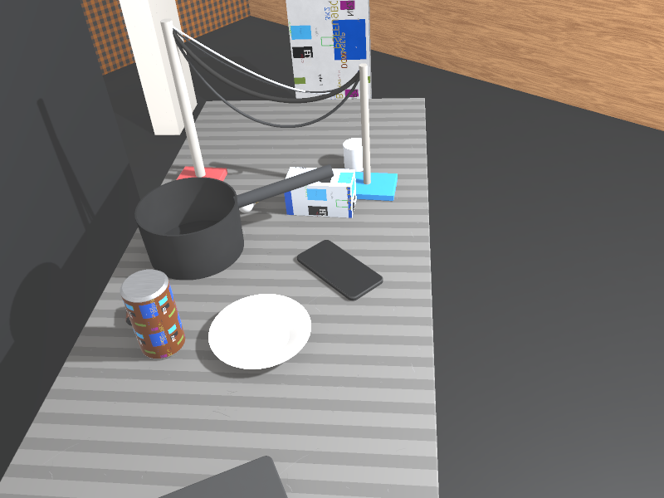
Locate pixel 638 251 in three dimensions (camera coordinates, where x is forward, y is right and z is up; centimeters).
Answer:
(227.1, 108.6, -1.0)

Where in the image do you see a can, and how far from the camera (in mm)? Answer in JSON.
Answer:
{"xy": [153, 313], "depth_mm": 873}

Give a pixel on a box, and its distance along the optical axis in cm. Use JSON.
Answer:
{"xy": [323, 195], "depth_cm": 114.9}

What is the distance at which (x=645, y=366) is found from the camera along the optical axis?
1.877 m

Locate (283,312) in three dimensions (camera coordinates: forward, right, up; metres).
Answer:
(0.978, -0.074, -0.097)

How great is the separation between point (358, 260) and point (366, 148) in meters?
0.227

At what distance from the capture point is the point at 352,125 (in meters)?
1.442

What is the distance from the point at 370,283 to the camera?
1.018m

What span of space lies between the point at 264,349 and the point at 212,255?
20.3 cm

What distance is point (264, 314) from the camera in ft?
3.226

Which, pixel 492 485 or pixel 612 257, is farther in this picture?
pixel 612 257

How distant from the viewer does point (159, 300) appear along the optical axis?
86.8 cm

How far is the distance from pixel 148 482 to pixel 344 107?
99.3 cm

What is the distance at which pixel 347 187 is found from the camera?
1.130 metres

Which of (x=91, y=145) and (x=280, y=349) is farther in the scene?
(x=91, y=145)

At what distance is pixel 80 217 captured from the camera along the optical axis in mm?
1486

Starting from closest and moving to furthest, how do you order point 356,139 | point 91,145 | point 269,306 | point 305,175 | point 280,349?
1. point 280,349
2. point 269,306
3. point 305,175
4. point 356,139
5. point 91,145

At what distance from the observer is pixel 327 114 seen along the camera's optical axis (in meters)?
1.153

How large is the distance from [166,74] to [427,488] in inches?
103.11
